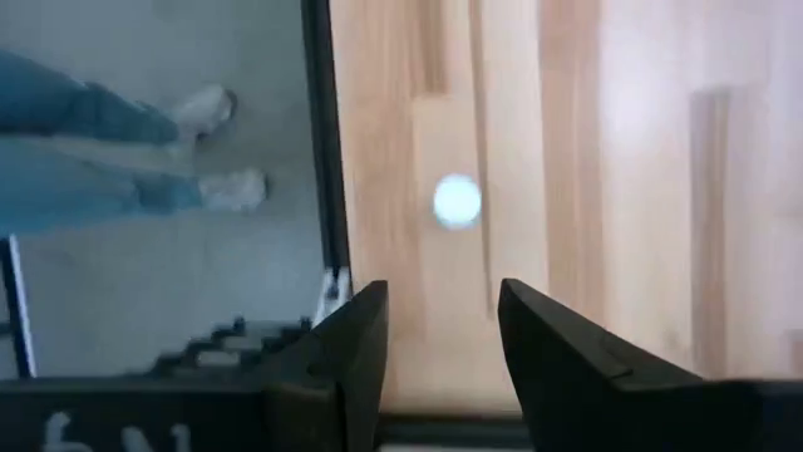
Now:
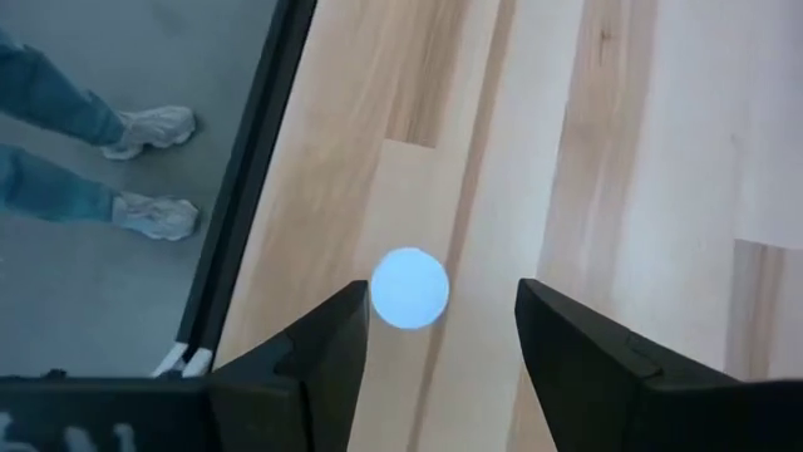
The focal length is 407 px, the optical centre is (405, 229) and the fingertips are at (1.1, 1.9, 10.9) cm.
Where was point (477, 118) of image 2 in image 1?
[472, 59]
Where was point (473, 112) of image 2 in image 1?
[468, 55]
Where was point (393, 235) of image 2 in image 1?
[438, 168]
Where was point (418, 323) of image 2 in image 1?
[469, 224]
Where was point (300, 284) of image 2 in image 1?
[388, 221]
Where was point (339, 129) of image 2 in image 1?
[379, 104]
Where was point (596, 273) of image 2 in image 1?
[585, 150]
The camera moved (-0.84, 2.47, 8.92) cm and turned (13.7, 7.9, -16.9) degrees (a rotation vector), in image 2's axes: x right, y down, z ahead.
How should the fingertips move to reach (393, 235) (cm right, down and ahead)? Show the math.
In image 1: (438, 168)
Lens distortion: small
Without the rotation = (438, 168) rotated by (-13.7, -7.9, 16.9) degrees = (384, 269)
Parallax in y = 269 - 235 = 34 px
Pixels from centre = 269 - 229 = 40 px
Depth = (focal length * move down - pixels from centre * move ahead) / parallax = (407 * 2.47 - 40 * 8.92) / 34 = (1005.29 - 356.8) / 34 = 648.49 / 34 = 19.1 cm
Right of the camera = (x - centre x) * depth / focal length = (393 - 405) * 19.1 / 407 = -0.6 cm
Down from the camera = (y - centre y) * depth / focal length = (235 - 229) * 19.1 / 407 = 0.3 cm
Offset = (right, down, depth) - fingertips = (-0.6, 0.3, 19.1) - (1.1, 1.9, 10.9) = (-1.7, -1.6, 8.2) cm
Between the fingers? no
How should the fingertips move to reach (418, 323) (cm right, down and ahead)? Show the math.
In image 1: (469, 224)
Lens distortion: small, but the point shifts too little to triangulate reliably
Depth by eye ~ 13.2 cm
Right of the camera = (x - centre x) * depth / focal length = (418 - 405) * 13.2 / 407 = 0.4 cm
Down from the camera = (y - centre y) * depth / focal length = (323 - 229) * 13.2 / 407 = 3.0 cm
Offset = (right, down, depth) - fingertips = (0.4, 3.0, 13.2) - (1.1, 1.9, 10.9) = (-0.7, 1.1, 2.3) cm
Between the fingers? no
